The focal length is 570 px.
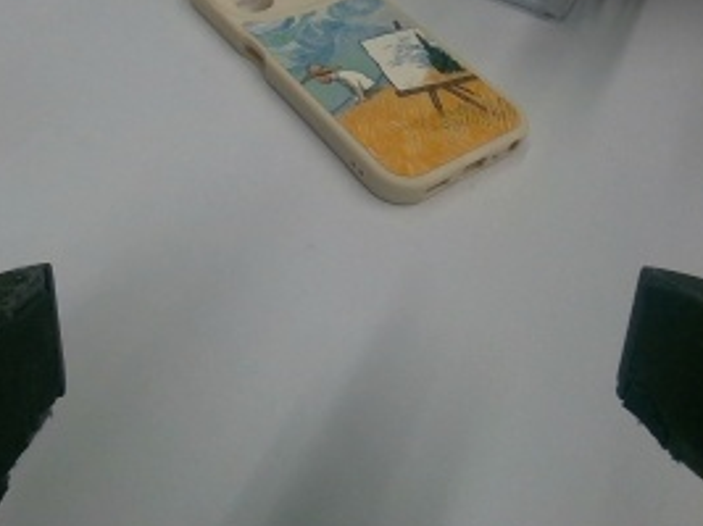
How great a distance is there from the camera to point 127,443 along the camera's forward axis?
160mm

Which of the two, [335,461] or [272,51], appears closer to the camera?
[335,461]

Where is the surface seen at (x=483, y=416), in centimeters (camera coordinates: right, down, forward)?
(4.0, 4.8, 18.5)

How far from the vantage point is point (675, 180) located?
0.854 feet

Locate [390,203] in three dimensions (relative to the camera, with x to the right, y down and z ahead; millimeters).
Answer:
(15, -23, 226)

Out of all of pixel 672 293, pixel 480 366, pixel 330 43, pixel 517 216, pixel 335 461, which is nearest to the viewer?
pixel 672 293

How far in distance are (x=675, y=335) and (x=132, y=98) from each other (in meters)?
0.220

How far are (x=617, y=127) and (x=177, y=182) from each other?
20.0 cm

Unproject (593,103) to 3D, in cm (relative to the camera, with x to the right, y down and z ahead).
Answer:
(11.3, -7.5, 28.1)

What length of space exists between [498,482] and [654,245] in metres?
0.121

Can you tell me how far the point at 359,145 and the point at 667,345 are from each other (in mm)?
156

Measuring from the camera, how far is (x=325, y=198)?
0.222 m

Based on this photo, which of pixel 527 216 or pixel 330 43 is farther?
pixel 330 43

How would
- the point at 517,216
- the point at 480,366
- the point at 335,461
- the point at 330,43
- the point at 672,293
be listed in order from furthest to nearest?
1. the point at 330,43
2. the point at 517,216
3. the point at 480,366
4. the point at 335,461
5. the point at 672,293

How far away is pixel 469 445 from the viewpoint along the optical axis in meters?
0.179

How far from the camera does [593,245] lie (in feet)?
0.758

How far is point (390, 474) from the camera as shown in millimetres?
170

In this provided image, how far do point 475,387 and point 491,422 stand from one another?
0.037 ft

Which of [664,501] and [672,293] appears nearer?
[672,293]

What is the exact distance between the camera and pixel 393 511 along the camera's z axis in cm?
16.4

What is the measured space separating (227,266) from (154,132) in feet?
0.237

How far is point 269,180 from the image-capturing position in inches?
8.74

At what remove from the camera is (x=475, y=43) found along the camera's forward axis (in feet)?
0.963
